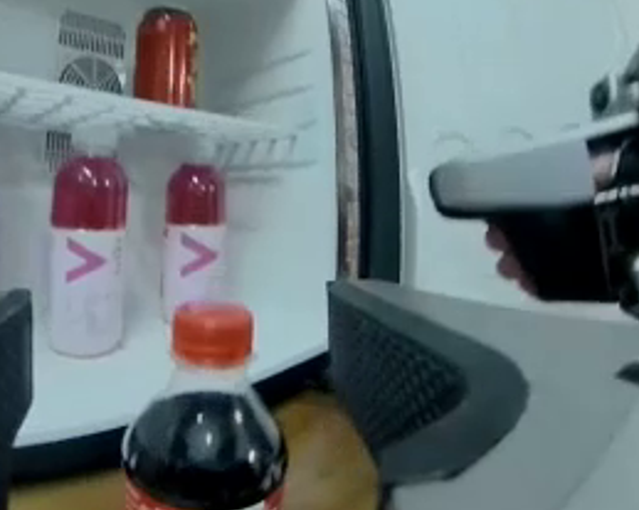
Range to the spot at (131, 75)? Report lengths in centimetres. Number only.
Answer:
37.5
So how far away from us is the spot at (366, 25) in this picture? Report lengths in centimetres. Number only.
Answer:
33.7
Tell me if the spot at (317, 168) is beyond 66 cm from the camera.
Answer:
No.
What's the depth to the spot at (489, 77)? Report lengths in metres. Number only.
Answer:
0.345
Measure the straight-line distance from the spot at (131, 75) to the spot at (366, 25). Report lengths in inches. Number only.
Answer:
11.2
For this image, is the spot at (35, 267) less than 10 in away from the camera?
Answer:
No.
